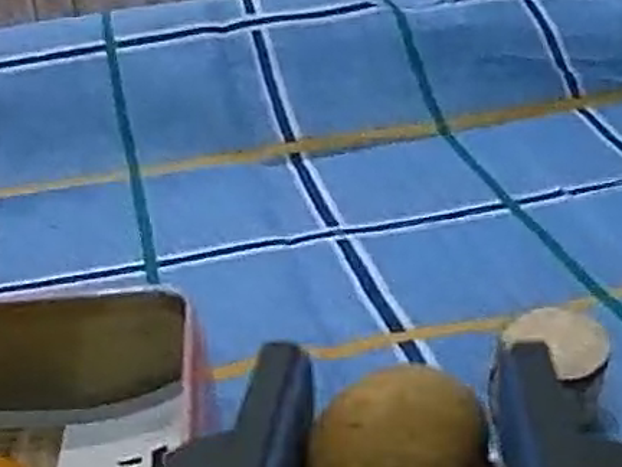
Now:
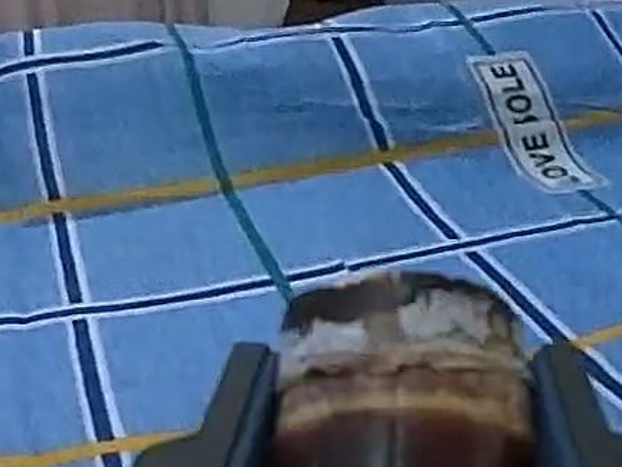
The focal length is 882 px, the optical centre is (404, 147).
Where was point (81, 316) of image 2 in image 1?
[341, 236]
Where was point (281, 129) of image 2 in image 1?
[486, 78]
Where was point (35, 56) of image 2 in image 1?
[256, 15]
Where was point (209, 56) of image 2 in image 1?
[419, 15]
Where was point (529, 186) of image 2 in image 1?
out of view
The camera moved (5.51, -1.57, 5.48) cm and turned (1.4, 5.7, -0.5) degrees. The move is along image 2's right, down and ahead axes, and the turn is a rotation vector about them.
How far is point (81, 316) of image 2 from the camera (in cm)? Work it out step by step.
In image 1: (341, 236)
Lens distortion: too large to triangulate
Depth by eye ≈ 29.9 cm
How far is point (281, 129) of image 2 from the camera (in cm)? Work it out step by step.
In image 1: (486, 78)
Lens distortion: small
Corrected for the turn = (486, 78) rotated by (-1.4, -5.7, 0.5) degrees = (398, 100)
Disparity in x = 398 - 281 = 117 px
Pixels from centre = 398 - 404 = -6 px
Depth = (focal length * move right - pixels from centre * move ahead) / disparity = (882 * 5.51 - (-6) * 5.48) / 117 = (4859.82 - (-32.88)) / 117 = 4892.7 / 117 = 41.8 cm
